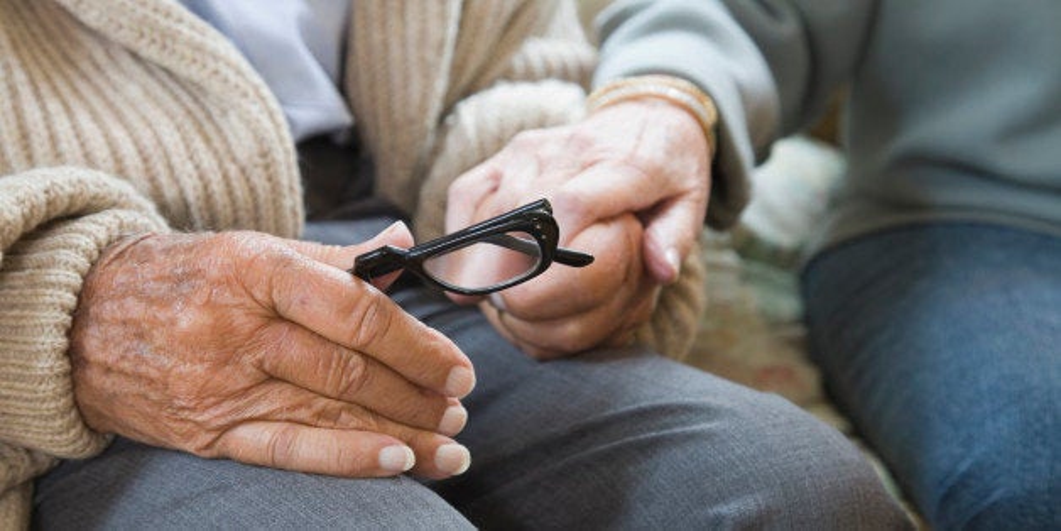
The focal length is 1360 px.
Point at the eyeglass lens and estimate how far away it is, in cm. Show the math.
Pixel: (487, 261)
Edge pixels: (426, 273), (541, 251)
Apparent span = sqrt((541 - 426)^2 + (273 - 251)^2) = 117 px
Physical span ≈ 5.4 cm
Depth = focal length * physical span / apparent span = 1360 * 5.4 / 117 = 62.8 cm
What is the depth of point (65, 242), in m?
0.568
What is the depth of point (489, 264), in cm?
63.0
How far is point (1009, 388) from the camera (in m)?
0.718
